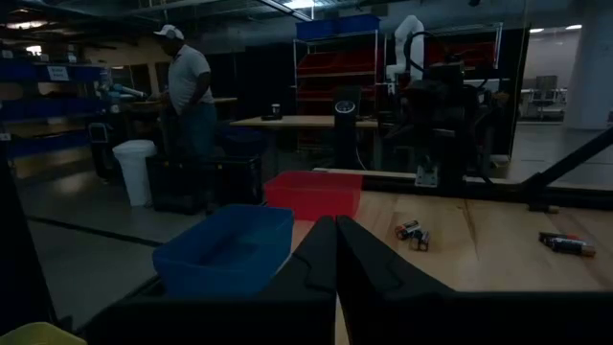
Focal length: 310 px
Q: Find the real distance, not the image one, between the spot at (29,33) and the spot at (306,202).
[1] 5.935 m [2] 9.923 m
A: 1
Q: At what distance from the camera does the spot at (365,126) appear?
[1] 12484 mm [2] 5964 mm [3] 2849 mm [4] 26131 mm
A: 3
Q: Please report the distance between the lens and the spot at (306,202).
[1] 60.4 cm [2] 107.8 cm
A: 1
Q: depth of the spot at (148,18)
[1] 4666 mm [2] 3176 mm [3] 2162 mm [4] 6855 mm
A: 1
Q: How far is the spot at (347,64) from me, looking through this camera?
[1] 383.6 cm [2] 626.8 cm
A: 1
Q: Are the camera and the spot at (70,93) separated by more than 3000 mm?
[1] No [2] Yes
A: 2
